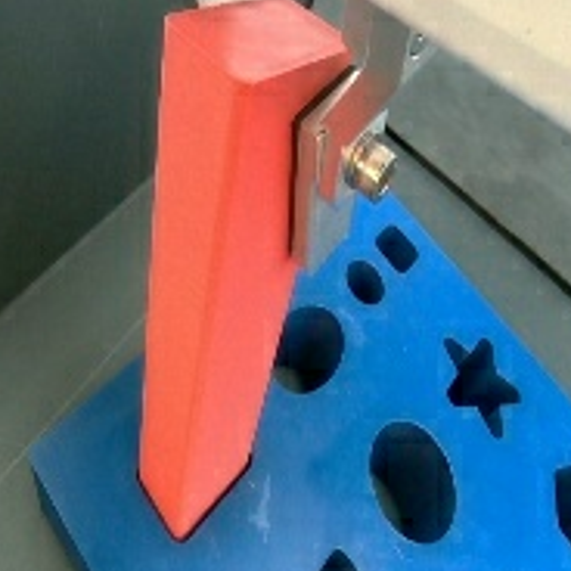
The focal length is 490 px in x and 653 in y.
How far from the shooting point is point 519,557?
0.711ft

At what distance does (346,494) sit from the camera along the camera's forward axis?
206 millimetres

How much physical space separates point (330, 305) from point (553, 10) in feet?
0.62

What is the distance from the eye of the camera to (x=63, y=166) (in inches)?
9.85

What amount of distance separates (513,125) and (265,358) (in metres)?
0.32

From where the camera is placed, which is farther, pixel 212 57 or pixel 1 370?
pixel 1 370

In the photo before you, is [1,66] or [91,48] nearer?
[1,66]

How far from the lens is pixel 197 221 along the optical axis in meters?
0.12

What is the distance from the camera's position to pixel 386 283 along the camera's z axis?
268 mm

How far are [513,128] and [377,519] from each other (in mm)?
289

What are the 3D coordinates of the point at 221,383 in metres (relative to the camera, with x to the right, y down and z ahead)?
(-0.019, 0.022, 0.144)

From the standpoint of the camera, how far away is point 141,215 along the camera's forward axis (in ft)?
0.98

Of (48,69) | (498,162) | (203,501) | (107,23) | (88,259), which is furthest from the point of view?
(498,162)

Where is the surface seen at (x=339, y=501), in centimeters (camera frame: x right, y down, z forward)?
(2.3, 6.8, 20.4)

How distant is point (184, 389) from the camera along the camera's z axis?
140 mm

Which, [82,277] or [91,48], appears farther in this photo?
[82,277]

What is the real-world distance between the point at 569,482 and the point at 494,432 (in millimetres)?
46

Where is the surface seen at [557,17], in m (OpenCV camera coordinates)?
(0.035, -0.026, 0.065)

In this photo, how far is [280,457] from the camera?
204 mm

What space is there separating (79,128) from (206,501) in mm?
165

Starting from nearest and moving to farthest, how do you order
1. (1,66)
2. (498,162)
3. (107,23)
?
1. (1,66)
2. (107,23)
3. (498,162)

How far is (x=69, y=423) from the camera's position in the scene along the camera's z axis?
0.600 ft

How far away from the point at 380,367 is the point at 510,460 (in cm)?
7.1
